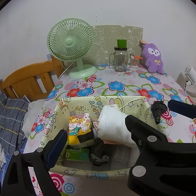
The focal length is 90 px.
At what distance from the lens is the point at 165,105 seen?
256mm

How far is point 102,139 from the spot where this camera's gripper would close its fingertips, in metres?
0.039

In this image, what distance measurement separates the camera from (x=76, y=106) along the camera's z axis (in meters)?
0.213

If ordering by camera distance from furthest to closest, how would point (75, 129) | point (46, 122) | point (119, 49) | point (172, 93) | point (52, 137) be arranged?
point (119, 49), point (172, 93), point (46, 122), point (75, 129), point (52, 137)

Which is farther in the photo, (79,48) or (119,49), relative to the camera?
(119,49)

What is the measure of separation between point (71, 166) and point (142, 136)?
185 millimetres

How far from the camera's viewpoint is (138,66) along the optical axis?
0.588 m

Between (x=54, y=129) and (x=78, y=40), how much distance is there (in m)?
0.357

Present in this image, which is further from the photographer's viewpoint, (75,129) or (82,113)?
(82,113)

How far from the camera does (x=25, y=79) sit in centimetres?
64.0

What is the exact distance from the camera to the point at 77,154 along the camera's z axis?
16.4 cm

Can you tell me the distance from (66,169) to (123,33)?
0.688m

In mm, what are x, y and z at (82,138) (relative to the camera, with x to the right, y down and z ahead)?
(-30, 78, 168)

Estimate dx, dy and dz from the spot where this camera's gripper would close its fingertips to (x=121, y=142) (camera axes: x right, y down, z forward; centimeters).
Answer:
(3.9, 3.7, 2.6)

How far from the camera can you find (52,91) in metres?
0.438

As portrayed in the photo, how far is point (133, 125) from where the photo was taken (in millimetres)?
84

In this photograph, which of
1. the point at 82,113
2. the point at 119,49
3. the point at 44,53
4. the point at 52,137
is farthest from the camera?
the point at 44,53

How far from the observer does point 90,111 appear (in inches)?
8.62

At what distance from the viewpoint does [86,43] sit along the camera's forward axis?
0.358m

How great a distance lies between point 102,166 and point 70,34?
1.511 ft

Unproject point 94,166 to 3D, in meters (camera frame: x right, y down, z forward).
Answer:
(-0.009, 0.148, 0.161)

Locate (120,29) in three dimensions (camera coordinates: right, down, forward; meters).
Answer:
(0.141, -0.453, 0.468)

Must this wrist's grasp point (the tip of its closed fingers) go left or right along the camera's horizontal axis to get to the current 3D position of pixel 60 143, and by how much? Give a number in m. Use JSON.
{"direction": "left", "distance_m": 0.045}

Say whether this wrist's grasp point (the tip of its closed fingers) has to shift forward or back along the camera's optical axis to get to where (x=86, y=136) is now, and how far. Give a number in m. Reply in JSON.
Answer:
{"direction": "forward", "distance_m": 0.043}

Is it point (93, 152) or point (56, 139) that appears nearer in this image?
point (56, 139)

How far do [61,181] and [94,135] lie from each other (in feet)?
0.478

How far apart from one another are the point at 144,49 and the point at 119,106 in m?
0.514
